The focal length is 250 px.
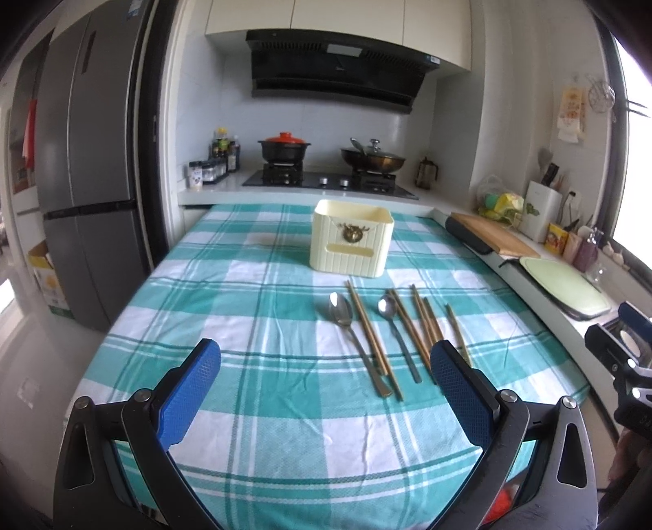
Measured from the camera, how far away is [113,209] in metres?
0.750

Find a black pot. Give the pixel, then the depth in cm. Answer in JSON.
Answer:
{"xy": [283, 148], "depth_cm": 100.4}

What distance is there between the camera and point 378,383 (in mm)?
297

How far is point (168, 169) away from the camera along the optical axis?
2.366 ft

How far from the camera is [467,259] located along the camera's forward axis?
0.674m

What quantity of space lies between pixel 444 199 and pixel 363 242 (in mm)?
895

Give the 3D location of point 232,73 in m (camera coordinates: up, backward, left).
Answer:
(1.109, -1.033, 0.514)

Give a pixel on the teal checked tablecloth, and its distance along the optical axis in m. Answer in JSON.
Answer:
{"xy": [244, 310], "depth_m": 0.402}

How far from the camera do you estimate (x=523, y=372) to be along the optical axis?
0.303m

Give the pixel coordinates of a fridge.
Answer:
[89, 163]

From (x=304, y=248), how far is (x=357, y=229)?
188mm

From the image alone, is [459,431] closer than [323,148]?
Yes

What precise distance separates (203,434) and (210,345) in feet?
0.641

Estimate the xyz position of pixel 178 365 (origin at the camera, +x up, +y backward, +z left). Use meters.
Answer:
(-0.129, -0.283, 0.197)

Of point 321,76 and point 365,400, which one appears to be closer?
point 365,400

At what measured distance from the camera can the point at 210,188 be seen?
2.909 feet

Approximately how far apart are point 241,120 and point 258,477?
1510 mm

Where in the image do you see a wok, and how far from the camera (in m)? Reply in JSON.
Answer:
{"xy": [373, 158], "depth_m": 1.002}

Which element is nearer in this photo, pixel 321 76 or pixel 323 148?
pixel 321 76

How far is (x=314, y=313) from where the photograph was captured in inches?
16.36

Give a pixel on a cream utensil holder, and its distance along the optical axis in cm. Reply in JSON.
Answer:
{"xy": [353, 237], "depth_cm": 48.6}

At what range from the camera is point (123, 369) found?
0.247m
